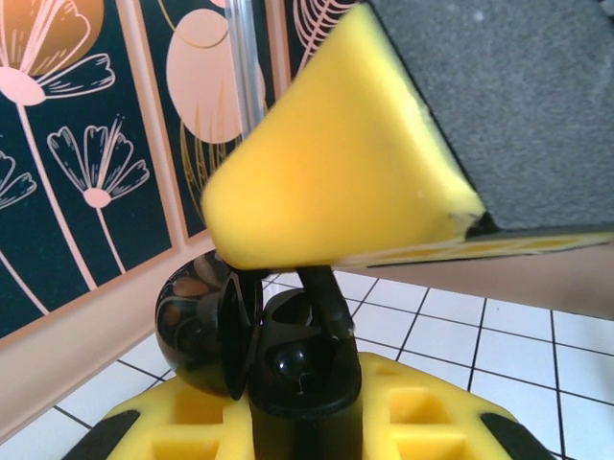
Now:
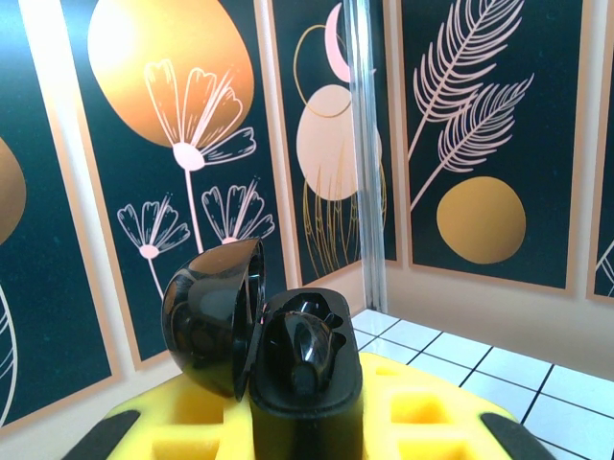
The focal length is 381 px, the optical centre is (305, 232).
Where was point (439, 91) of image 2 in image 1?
[321, 22]
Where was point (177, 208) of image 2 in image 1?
[11, 154]
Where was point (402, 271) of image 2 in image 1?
hidden
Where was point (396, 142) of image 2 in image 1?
[279, 79]
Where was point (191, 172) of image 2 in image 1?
[27, 108]
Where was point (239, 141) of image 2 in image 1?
[91, 70]
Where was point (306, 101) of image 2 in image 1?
[174, 26]
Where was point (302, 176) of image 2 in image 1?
[177, 116]
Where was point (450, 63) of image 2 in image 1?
out of view
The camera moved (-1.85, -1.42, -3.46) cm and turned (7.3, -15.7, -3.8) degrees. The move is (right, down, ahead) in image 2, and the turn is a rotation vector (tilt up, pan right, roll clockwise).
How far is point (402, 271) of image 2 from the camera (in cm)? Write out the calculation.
In image 1: hidden, so can't triangulate
Depth ≈ 92.3 cm
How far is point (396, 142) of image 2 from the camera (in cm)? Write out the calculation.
In image 1: (279, 79)
Lens distortion: small
With the camera's turn undone = (279, 79) rotated by (-7.3, 15.7, 3.8) degrees = (392, 133)
Disparity in y = 133 - 142 = -9 px, too small to triangulate
Depth ≈ 85.1 cm
